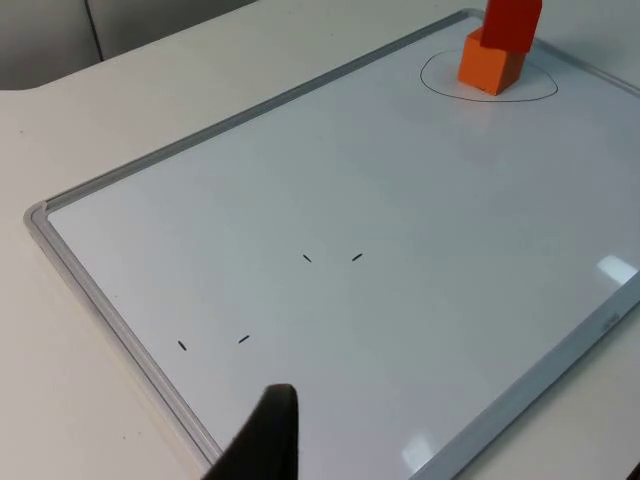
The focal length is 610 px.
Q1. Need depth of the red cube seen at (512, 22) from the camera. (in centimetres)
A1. 60.5 cm.

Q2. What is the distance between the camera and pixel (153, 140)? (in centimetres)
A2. 62.2 cm.

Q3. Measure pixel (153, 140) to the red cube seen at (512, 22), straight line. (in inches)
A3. 14.7 in.

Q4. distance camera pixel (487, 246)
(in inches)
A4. 20.4 in.

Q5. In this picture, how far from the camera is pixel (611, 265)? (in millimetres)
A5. 507 mm.

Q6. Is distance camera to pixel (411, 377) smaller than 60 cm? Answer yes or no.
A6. Yes.

